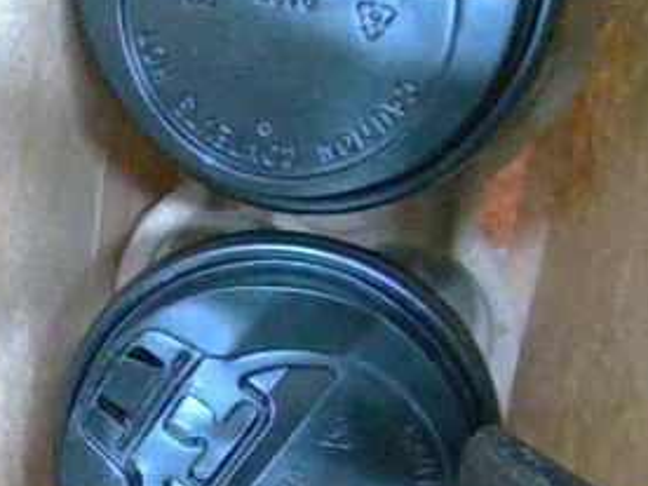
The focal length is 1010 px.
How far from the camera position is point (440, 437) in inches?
5.86

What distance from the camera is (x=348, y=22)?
145mm

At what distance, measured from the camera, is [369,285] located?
0.489 ft

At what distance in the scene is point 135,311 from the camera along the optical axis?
15.4 cm

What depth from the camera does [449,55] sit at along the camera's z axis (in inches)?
5.69

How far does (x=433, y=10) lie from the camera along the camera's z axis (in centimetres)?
14.3

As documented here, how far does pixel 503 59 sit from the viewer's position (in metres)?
0.144

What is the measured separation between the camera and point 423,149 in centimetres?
14.9

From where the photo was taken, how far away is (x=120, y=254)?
0.189 meters
